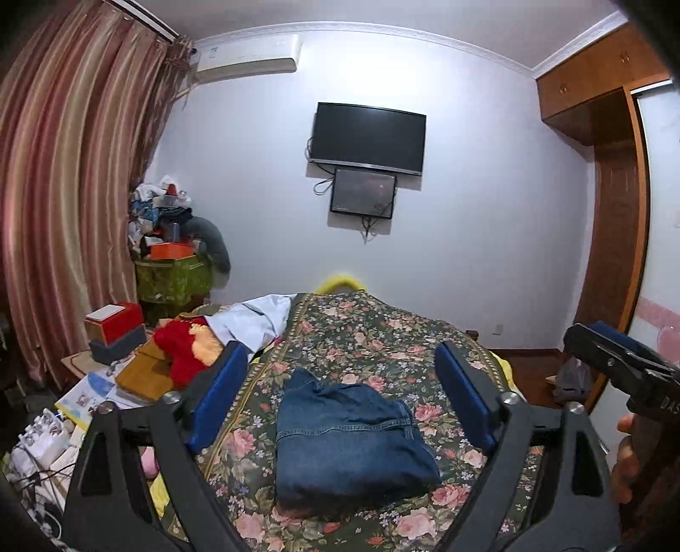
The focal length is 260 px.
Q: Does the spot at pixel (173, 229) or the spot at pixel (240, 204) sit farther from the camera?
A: the spot at pixel (240, 204)
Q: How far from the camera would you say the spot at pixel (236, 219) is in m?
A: approximately 1.74 m
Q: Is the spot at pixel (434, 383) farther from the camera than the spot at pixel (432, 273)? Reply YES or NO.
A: NO
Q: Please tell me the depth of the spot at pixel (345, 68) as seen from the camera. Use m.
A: approximately 1.46 m
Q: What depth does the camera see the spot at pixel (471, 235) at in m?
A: approximately 1.68 m
